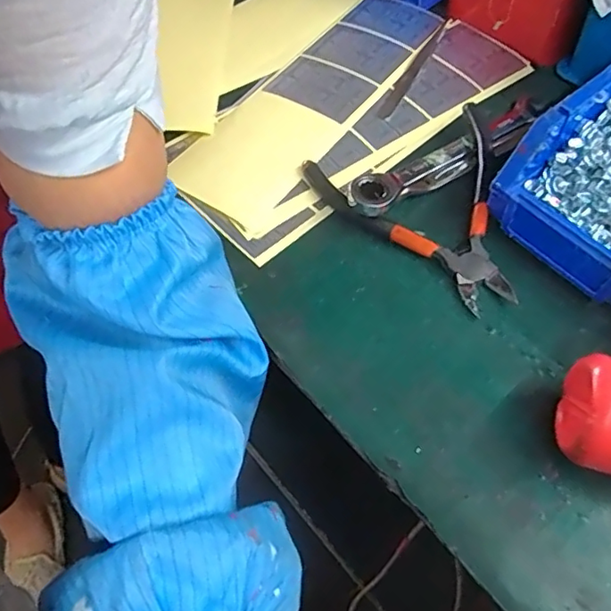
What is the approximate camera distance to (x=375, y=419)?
0.28m

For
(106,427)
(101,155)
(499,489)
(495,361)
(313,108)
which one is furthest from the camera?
(313,108)

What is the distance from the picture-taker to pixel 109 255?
24.8 cm

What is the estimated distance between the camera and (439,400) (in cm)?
28.8

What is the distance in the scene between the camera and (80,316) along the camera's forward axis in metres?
0.27

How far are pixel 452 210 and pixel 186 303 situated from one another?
7.16 inches

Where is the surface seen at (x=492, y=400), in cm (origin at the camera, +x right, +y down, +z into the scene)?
(9.5, 4.7, 28.9)

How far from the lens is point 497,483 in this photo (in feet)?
0.88

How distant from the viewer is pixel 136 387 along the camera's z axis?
0.24 meters

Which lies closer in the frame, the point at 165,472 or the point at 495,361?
the point at 165,472

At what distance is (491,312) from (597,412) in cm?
8.6

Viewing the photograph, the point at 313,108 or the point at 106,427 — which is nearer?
the point at 106,427

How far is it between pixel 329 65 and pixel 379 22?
78 mm

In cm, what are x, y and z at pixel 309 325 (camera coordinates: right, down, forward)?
(0.3, 1.0, 31.3)

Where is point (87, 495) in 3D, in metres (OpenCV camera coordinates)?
(-0.087, 0.075, 0.236)

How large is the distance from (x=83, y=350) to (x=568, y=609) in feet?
0.75

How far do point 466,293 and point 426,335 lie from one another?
0.03 meters

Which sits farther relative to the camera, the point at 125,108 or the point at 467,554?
the point at 467,554

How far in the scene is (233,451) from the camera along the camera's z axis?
0.26 meters

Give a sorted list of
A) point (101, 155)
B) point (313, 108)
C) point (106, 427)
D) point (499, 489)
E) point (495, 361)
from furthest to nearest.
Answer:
1. point (313, 108)
2. point (495, 361)
3. point (499, 489)
4. point (106, 427)
5. point (101, 155)

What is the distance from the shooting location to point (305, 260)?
34.0 cm

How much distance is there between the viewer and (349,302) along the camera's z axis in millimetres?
325

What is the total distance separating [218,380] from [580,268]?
203mm
